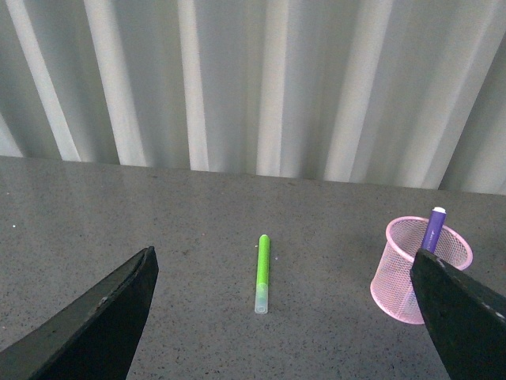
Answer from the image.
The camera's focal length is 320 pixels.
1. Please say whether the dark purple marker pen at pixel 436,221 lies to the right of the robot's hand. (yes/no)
yes
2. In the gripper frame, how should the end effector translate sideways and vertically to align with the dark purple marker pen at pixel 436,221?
8.2 in to the right / 5.6 in down
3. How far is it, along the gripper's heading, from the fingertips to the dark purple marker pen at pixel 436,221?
around 9.0 in
